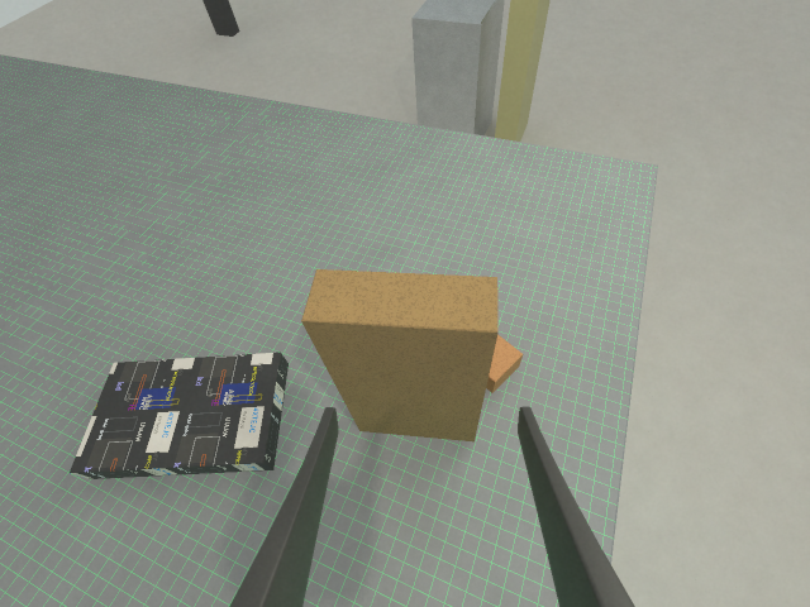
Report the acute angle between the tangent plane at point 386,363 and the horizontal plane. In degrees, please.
90

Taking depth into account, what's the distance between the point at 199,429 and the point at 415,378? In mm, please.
259

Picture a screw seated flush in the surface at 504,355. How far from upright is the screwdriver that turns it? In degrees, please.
0

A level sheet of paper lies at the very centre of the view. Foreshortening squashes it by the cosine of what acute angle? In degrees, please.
34

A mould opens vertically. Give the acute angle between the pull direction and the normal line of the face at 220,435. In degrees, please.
0

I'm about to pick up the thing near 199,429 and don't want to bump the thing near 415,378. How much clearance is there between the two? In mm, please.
89

